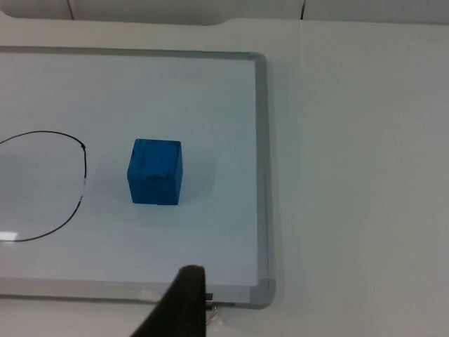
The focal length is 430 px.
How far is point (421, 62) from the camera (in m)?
0.63
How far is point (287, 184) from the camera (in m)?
0.49
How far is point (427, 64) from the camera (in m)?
0.63
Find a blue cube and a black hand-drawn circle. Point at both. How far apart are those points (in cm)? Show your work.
Blue cube: at (155, 170), depth ≈ 42.7 cm
Black hand-drawn circle: at (41, 131), depth ≈ 53.6 cm
Difference across the image ≈ 16.7 cm
Depth difference = 53.6 - 42.7 = 10.9 cm
Distance = sqrt(difference across the image^2 + depth difference^2) = sqrt(16.7^2 + 10.9^2) = 19.9 cm
